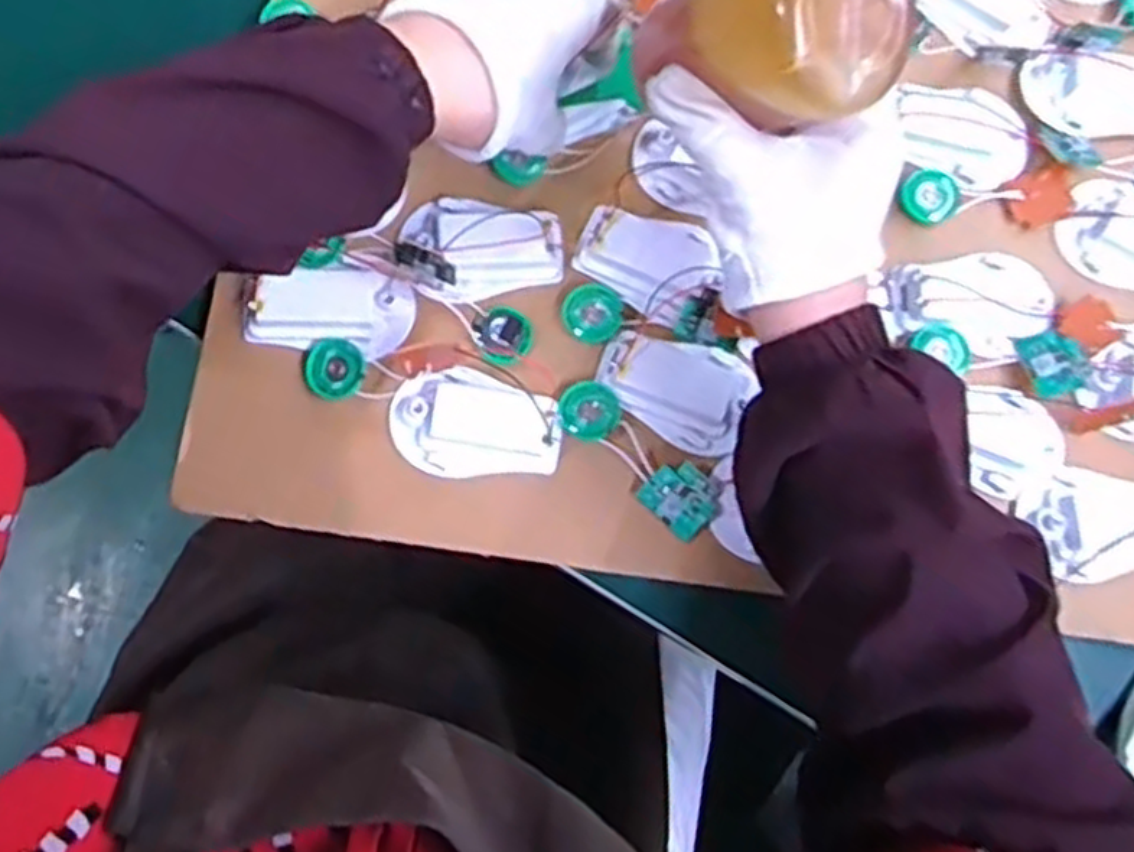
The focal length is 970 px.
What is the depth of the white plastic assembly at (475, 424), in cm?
45.7
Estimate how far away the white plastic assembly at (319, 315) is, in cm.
46.1
